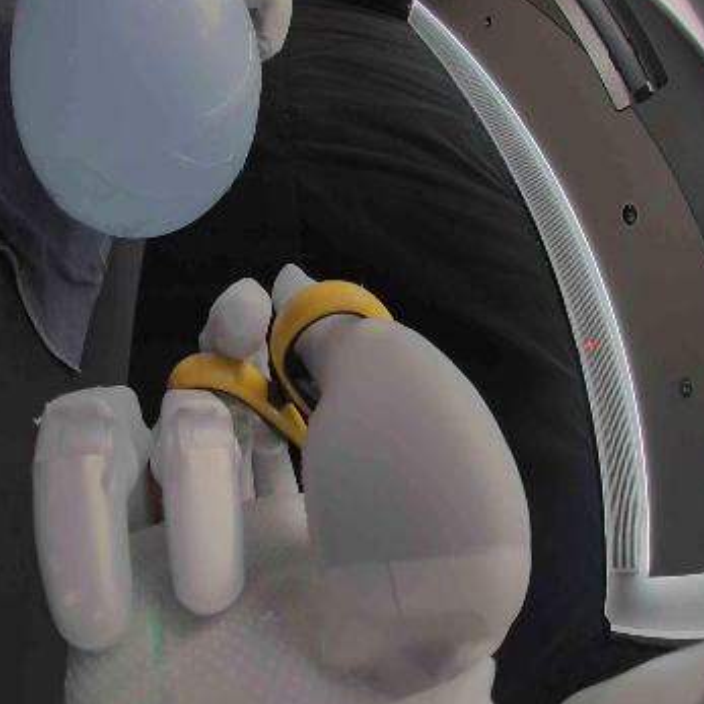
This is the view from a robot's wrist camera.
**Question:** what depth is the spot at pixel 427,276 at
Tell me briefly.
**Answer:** 92.0 cm.

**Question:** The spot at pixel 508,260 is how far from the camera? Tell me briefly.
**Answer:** The camera is 111.9 cm from the spot at pixel 508,260.

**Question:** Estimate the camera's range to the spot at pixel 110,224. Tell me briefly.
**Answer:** Maybe 12.4 cm.

